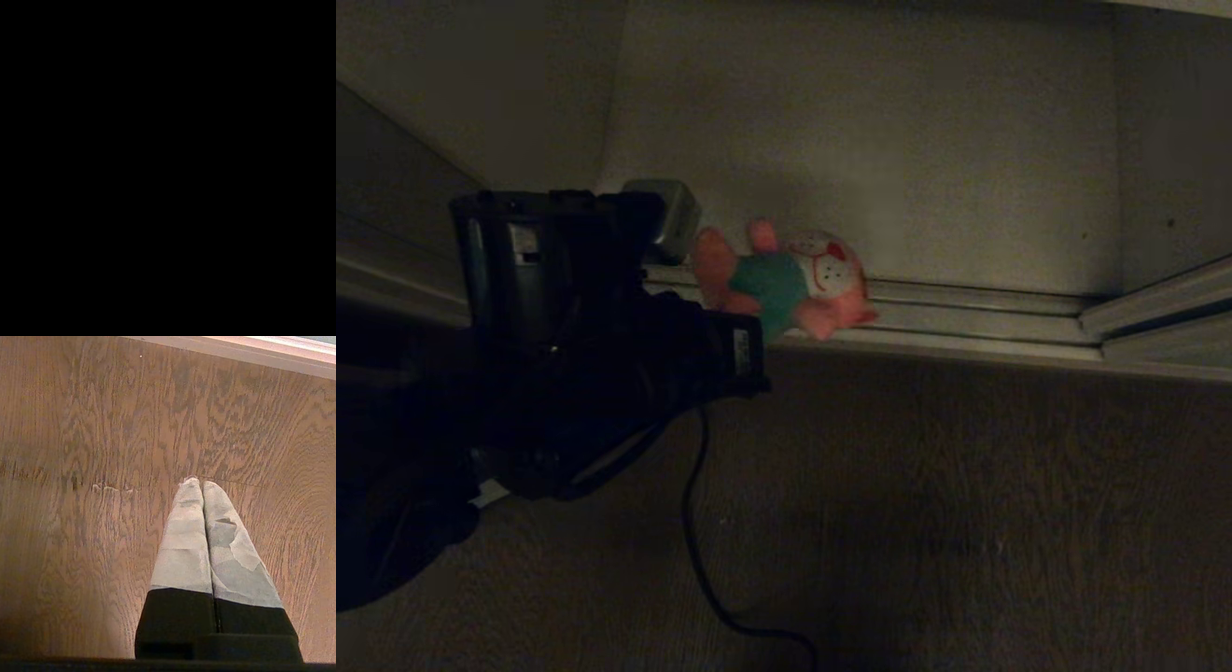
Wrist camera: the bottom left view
Estimate the camera's range to point (111, 552). [centimeters] Digits only.
58.9
Along the viewing direction, how far away is point (70, 471)? [centimeters] Digits only.
57.6
what is distance of point (16, 449) to the camera
[centimeters] Digits only.
57.0
Estimate the camera's range to point (106, 575). [centimeters] Digits only.
59.3
Give me the direct distance from point (111, 552) to point (16, 449). [centimeters] Digits only.
26.4
